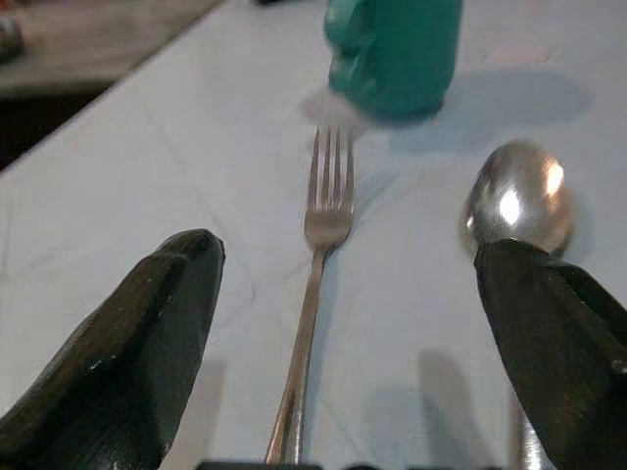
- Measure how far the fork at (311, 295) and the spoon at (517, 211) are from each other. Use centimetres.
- Looks like 9.0cm.
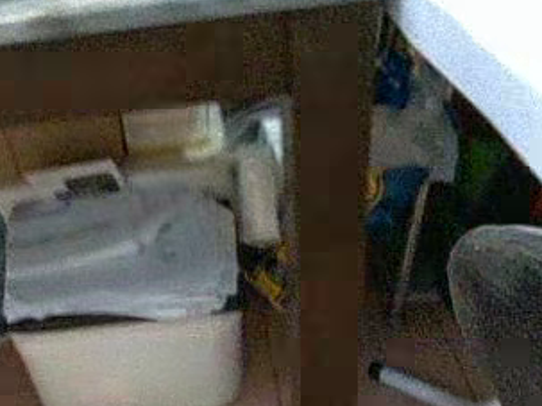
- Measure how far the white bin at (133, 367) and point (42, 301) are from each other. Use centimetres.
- Looks like 16.7cm.
